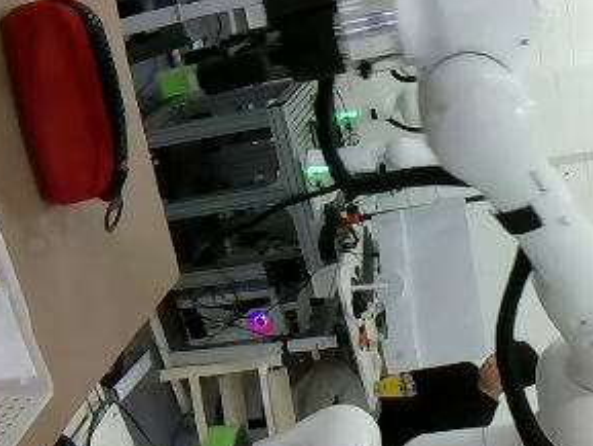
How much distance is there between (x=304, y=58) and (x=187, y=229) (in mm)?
2260

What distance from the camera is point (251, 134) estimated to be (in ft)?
8.496

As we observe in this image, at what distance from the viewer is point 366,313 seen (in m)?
2.524

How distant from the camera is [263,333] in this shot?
2.835m

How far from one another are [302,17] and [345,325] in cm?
191.4

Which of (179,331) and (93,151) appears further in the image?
(179,331)

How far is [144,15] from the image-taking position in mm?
2250

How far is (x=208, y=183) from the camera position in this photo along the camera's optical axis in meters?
2.718

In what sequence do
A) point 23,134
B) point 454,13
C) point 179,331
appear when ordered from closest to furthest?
1. point 454,13
2. point 23,134
3. point 179,331

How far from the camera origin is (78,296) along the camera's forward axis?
2.621 feet

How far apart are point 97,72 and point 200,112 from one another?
1924mm

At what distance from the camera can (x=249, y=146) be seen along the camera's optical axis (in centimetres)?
260.9

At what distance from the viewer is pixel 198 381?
295.3 centimetres

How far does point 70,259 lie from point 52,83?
7.66 inches

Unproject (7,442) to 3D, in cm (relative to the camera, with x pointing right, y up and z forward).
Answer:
(-22.6, -16.6, 52.7)

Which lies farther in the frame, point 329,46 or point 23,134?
point 23,134

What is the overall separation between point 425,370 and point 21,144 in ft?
7.203

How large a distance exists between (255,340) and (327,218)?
588 millimetres

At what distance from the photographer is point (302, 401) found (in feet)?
10.110

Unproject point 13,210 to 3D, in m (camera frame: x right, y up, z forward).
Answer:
(-0.281, 0.010, 0.703)

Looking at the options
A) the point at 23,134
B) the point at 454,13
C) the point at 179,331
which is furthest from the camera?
the point at 179,331

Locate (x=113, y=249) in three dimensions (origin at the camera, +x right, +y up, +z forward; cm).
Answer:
(-22.4, -3.3, 89.3)
